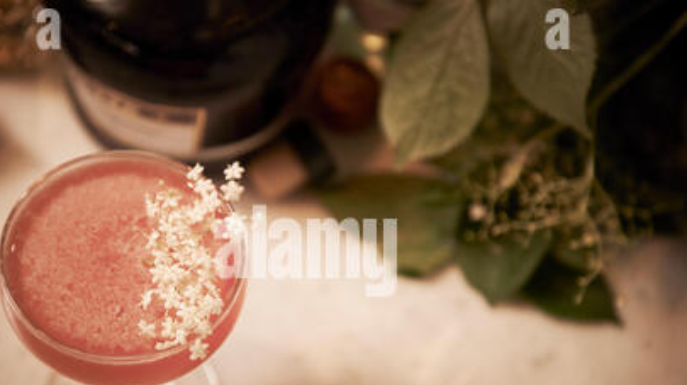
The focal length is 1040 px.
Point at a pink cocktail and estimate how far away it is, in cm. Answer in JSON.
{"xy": [124, 307], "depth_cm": 38.6}
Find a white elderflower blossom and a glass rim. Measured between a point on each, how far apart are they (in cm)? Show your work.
White elderflower blossom: at (187, 260), depth ≈ 37.3 cm
Glass rim: at (70, 348), depth ≈ 37.5 cm
Difference in the image plane ≈ 5.3 cm
Depth difference = 37.5 - 37.3 = 0.2 cm
Total distance = √(difference in the image plane² + depth difference²) = √(5.3² + 0.2²) = 5.3 cm
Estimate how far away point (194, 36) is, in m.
0.43
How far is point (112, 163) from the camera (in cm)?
40.5
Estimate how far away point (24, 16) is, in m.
0.53
